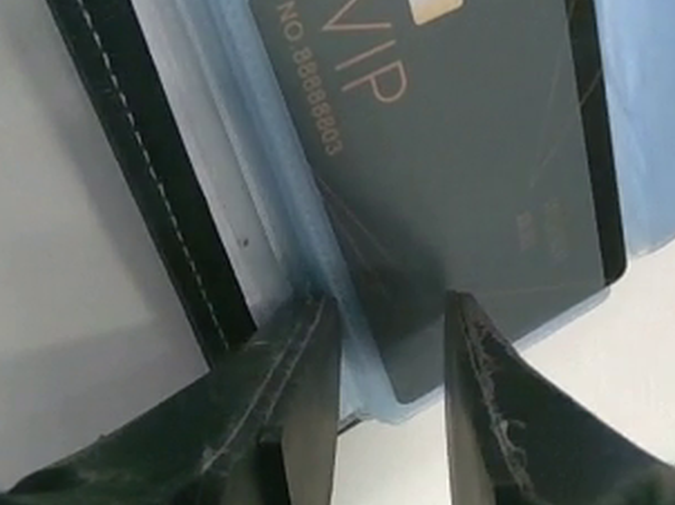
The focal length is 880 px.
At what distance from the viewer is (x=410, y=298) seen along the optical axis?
0.505 ft

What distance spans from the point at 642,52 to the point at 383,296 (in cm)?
6.7

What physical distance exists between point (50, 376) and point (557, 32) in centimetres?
9.8

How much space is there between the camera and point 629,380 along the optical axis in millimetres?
218

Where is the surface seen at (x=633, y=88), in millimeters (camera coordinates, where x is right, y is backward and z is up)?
(57, -161, 31)

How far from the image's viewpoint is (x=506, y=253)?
6.31 inches

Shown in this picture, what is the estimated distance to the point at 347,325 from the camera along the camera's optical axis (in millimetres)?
150

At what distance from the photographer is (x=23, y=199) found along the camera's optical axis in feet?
0.41

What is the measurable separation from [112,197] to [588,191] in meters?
0.09

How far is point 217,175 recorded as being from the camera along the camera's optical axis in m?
0.13

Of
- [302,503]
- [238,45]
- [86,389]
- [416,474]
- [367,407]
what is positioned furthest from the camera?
[416,474]

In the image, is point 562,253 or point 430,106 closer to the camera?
point 430,106

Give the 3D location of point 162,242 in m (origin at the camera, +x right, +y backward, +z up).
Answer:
(-0.026, -0.135, 0.002)

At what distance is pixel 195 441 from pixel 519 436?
0.03m

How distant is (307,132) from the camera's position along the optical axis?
0.13 metres

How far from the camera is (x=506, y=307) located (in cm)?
16.6

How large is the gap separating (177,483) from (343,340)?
83 millimetres

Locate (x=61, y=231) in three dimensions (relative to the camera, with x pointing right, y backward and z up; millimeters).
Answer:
(-39, -129, 3)

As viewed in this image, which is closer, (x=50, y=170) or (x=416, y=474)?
(x=50, y=170)

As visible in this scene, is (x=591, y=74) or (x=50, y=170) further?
(x=591, y=74)

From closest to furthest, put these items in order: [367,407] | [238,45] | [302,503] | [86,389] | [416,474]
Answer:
[302,503]
[238,45]
[86,389]
[367,407]
[416,474]

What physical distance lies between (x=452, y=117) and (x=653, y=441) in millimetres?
139

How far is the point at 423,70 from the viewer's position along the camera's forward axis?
134 mm
